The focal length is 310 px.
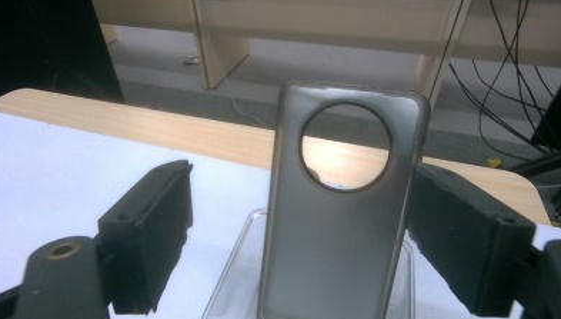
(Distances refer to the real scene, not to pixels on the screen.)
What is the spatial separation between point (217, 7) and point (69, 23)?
65.8 cm

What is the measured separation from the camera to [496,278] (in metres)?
0.070

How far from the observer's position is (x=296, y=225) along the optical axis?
0.624 ft

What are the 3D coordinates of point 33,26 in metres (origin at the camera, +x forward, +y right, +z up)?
(1.183, -0.974, 0.524)

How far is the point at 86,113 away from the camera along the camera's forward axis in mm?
471

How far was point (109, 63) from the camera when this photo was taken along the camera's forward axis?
130.2cm

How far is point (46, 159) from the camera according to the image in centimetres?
36.2

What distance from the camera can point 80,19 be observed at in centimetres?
118.2

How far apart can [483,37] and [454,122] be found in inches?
16.50

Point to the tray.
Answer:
[236,286]

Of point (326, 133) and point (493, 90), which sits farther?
point (493, 90)

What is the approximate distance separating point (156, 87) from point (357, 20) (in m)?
1.225

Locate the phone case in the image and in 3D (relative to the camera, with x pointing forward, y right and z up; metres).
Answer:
(340, 200), at (0.182, 0.035, -0.024)

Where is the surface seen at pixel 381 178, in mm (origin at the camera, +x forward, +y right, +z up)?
(175, 56, -10)

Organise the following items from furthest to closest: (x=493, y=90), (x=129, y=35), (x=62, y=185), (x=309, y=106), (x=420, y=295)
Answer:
1. (x=129, y=35)
2. (x=493, y=90)
3. (x=62, y=185)
4. (x=420, y=295)
5. (x=309, y=106)

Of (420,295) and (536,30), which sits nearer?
(420,295)

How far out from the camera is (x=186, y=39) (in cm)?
248.1

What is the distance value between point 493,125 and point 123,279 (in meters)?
1.822

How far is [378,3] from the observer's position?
1.324 m
